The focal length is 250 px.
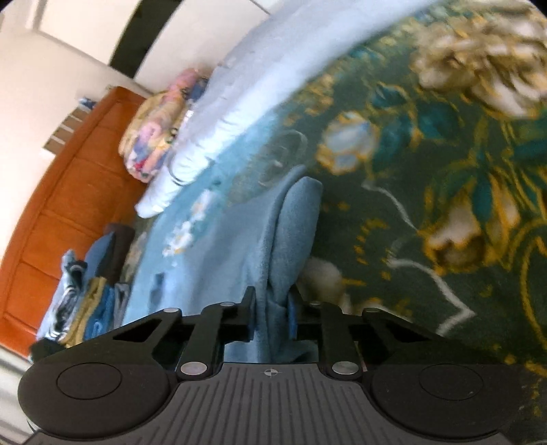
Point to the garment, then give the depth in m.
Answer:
[293, 233], 0.145 m

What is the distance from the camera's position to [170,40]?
130.2 cm

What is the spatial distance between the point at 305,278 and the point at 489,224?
0.427 feet

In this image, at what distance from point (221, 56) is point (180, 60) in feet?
1.03

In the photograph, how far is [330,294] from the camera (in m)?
0.16

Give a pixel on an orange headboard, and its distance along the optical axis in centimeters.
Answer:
(68, 205), 98.6 centimeters

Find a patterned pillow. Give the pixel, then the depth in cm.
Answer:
(157, 136), 103.4 cm

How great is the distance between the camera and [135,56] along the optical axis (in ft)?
4.56

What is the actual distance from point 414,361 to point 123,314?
780mm

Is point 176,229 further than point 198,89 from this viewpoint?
No

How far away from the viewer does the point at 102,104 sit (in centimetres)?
125.5

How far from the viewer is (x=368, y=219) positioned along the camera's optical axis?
0.534 ft

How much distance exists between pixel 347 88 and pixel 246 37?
114.5 cm

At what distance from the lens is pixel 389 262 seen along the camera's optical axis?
0.451ft

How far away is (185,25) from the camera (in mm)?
1205

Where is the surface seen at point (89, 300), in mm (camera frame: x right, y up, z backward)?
(-538, -196, -606)

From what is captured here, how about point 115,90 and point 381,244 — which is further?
point 115,90

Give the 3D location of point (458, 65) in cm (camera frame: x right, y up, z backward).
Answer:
(16.0, 14.4, -13.7)

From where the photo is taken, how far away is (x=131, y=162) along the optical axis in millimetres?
1173
